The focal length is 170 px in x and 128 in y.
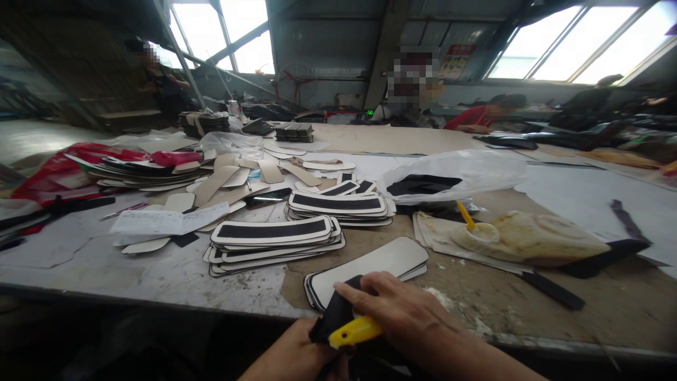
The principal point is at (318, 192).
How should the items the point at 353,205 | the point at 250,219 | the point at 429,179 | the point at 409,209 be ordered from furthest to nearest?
1. the point at 429,179
2. the point at 409,209
3. the point at 250,219
4. the point at 353,205

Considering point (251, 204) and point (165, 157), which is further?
point (165, 157)

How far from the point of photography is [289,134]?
109.6 cm

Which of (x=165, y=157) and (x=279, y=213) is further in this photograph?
(x=165, y=157)

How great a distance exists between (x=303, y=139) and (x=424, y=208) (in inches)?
36.05

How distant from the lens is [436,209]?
50.3 centimetres

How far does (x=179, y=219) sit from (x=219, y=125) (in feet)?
3.131

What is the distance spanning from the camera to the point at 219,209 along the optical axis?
481 mm

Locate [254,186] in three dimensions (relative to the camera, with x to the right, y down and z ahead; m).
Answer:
(-0.240, -0.028, 0.619)

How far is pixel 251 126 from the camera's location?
1278mm

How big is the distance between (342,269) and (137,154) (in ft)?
3.200

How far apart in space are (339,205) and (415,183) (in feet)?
1.148

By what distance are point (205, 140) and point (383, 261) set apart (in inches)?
44.20

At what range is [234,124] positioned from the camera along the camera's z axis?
3.873 feet

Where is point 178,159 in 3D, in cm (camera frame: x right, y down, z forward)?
(-56.3, -17.3, 66.5)

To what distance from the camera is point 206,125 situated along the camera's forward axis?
1.065 m

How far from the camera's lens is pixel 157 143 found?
3.080 feet

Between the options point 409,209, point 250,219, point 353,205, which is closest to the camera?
point 353,205

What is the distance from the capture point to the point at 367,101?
3.507 m

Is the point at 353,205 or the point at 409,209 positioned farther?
the point at 409,209

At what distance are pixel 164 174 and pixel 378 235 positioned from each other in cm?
76.6

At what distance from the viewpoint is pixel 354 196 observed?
46.0cm

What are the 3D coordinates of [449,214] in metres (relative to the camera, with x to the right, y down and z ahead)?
(0.394, 0.090, 0.504)
